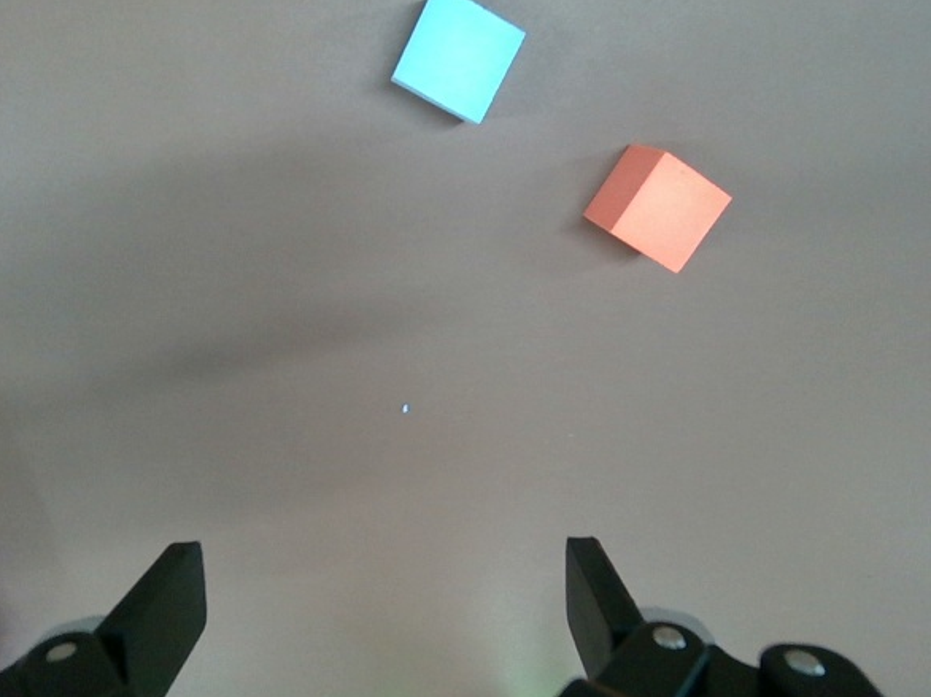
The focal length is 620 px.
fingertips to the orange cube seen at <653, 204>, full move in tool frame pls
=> 164 mm to the right, 112 mm up, 255 mm forward
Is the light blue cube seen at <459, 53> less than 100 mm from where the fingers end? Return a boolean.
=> false
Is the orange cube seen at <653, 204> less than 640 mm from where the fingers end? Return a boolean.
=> true
